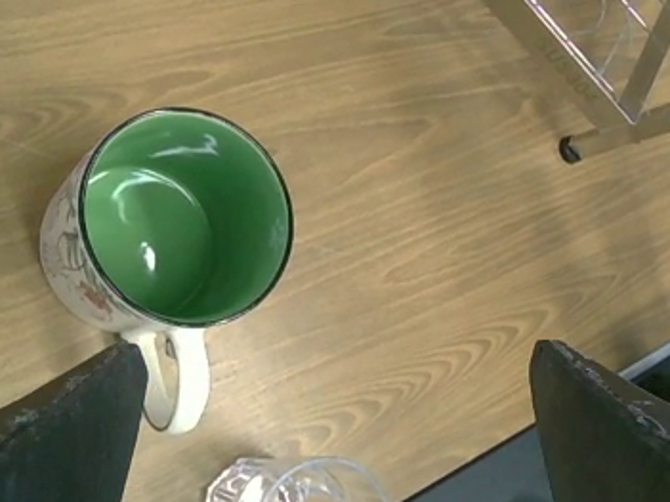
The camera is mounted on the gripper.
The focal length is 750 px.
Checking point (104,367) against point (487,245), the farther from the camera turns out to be point (487,245).
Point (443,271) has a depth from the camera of 54.0 cm.
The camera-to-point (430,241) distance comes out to 53.8 cm.
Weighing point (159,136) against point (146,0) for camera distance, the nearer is point (159,136).
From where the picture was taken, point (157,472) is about 42.1 cm away.
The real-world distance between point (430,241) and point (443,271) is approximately 2.4 cm.
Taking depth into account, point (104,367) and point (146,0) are 37.8 cm apart.
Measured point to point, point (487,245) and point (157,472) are 29.2 cm apart.
